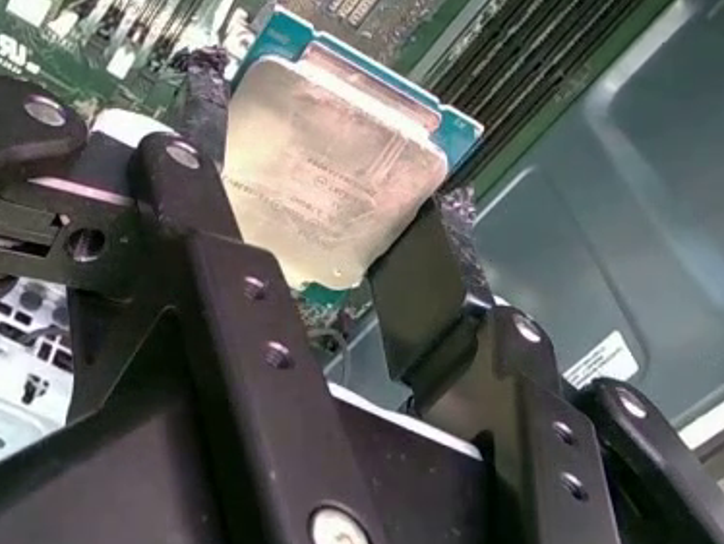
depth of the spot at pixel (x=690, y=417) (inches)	7
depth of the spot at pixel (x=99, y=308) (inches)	4
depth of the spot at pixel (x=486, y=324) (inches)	5
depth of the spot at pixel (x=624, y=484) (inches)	4
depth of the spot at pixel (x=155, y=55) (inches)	10
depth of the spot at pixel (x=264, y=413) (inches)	3
